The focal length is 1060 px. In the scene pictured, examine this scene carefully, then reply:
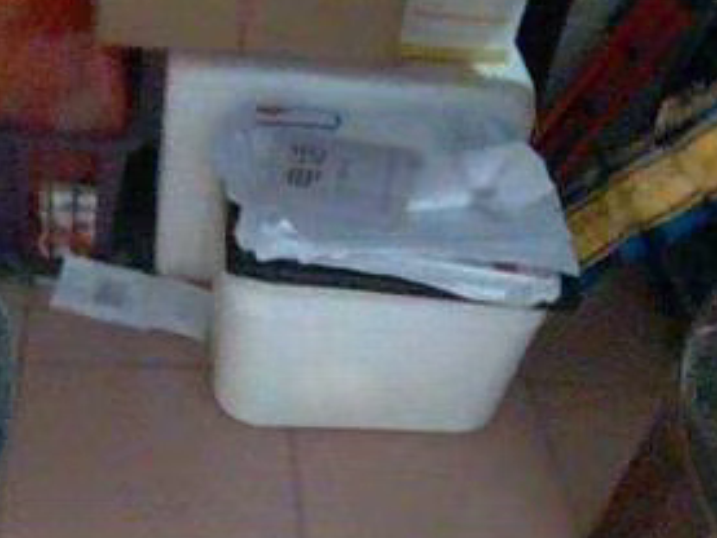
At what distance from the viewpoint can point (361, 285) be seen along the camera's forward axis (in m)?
0.910

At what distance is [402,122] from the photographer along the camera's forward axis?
1037 mm

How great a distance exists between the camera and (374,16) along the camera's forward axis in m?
1.035

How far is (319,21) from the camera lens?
1.025m

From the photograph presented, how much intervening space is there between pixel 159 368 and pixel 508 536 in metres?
0.386

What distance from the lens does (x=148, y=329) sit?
1.121 metres

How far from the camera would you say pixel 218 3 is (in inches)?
38.98

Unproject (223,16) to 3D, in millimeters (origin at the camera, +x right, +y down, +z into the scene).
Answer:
(-130, -243, 1000)

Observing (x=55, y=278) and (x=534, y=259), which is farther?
(x=55, y=278)

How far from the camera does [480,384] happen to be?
1.022m

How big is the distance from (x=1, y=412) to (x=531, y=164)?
2.973 ft

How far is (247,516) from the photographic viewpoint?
964 mm

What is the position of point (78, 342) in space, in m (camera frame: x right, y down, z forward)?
(-0.295, 0.077, 1.086)

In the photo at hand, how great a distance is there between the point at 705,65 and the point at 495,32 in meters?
0.283

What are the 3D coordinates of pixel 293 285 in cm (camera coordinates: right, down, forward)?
(-5.7, 1.4, 90.2)

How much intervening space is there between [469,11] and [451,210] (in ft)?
0.844

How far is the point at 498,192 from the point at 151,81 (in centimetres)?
37.2

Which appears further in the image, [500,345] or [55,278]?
[55,278]

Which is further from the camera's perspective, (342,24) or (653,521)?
(342,24)

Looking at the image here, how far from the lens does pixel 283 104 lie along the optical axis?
1029 millimetres

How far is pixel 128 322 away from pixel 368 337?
0.305 metres
